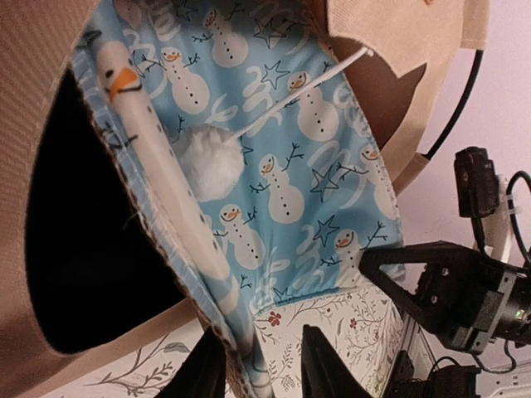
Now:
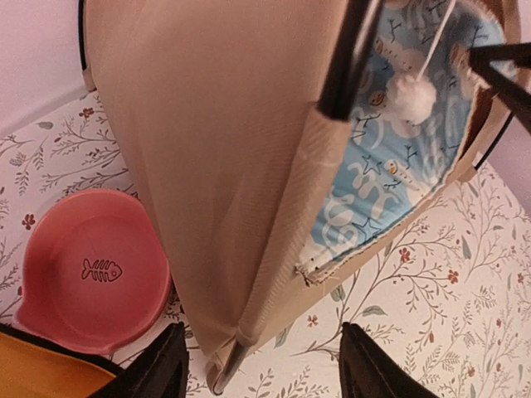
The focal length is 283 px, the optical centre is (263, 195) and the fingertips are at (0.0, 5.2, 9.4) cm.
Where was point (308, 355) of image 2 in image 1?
[102, 386]
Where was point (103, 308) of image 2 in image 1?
out of view
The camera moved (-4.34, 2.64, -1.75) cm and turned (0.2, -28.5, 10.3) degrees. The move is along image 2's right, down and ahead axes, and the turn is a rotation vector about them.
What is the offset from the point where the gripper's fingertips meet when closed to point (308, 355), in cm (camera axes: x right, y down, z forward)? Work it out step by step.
Same point in image 1: (102, 386)
Lens distortion: too large to triangulate
Estimated depth ~ 20.6 cm
Right of the camera ~ 3.7 cm
Down from the camera ~ 13.2 cm
Offset = (right, down, depth) - fingertips = (3.7, 13.2, 20.6) - (0.0, 5.2, 9.4) = (3.7, 8.0, 11.2) cm
Would the fingertips close on that exact spot? no
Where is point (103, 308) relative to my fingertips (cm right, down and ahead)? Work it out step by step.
Same point in image 1: out of view, so can't triangulate
Estimated depth ~ 18.5 cm
Right of the camera ~ -12.5 cm
Down from the camera ~ 8.9 cm
Offset = (right, down, depth) - fingertips = (-12.5, 8.9, 18.5) - (0.0, 5.2, 9.4) = (-12.5, 3.7, 9.1) cm
Would the fingertips close on that exact spot? no
